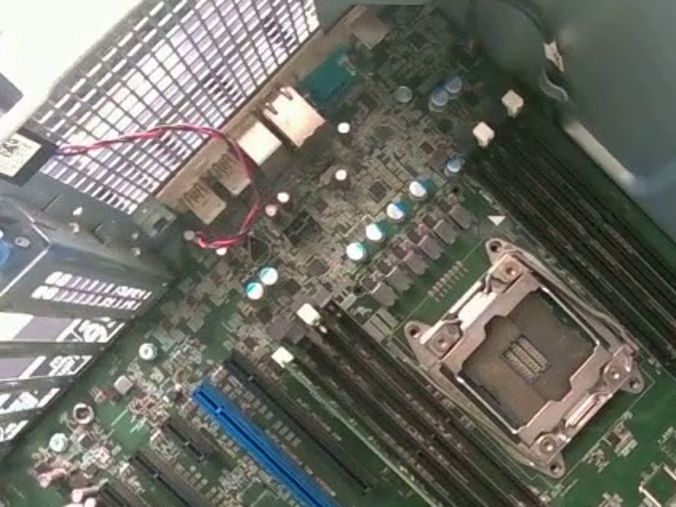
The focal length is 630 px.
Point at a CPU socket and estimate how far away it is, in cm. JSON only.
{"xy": [521, 352], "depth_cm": 30.5}
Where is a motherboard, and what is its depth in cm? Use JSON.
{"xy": [454, 360], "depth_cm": 29.5}
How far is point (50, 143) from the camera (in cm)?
16.5
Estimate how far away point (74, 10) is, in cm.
14.7
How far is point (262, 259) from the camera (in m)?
0.299
